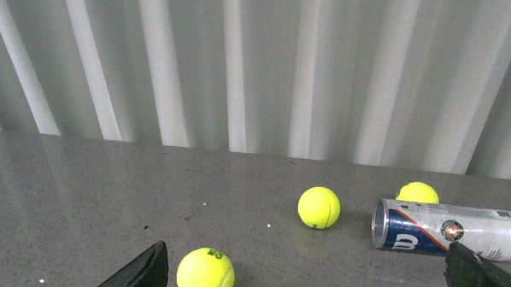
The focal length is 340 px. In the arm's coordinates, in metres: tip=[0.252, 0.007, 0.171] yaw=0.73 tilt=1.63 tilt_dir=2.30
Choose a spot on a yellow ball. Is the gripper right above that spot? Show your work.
Yellow ball: pixel (206, 276)
Where the gripper would land: below the picture
Offset right in the picture ≈ -0.076 m
Offset up in the picture ≈ 0.210 m
Picture right, in the arm's axes = (cos(yaw), sin(yaw)) = (cos(0.73), sin(0.73)) = (0.745, 0.667)
Picture up, in the arm's axes = (-sin(yaw), cos(yaw)) = (-0.667, 0.745)
Move = offset right × picture right + offset up × picture up = -0.076 × (0.745, 0.667) + 0.210 × (-0.667, 0.745) = (-0.197, 0.106) m
Target = tip + move = (0.252, 0.007) + (-0.197, 0.106) = (0.055, 0.113) m
Length of the move = √((-0.197)² + 0.106²) = 0.224 m
Lined up (within 0.02 m)? 0.224 ≥ 0.02, so no
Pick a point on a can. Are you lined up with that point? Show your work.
Can: pixel (407, 226)
Where the gripper would land: below the picture
Offset right in the picture ≈ 0.184 m
Offset up in the picture ≈ 0.315 m
Picture right, in the arm's axes = (cos(yaw), sin(yaw)) = (cos(0.73), sin(0.73)) = (0.745, 0.667)
Picture up, in the arm's axes = (-sin(yaw), cos(yaw)) = (-0.667, 0.745)
Move = offset right × picture right + offset up × picture up = 0.184 × (0.745, 0.667) + 0.315 × (-0.667, 0.745) = (-0.073, 0.357) m
Target = tip + move = (0.252, 0.007) + (-0.073, 0.357) = (0.179, 0.364) m
Length of the move = √((-0.073)² + 0.357²) = 0.364 m
Lined up (within 0.02 m)? 0.364 ≥ 0.02, so no
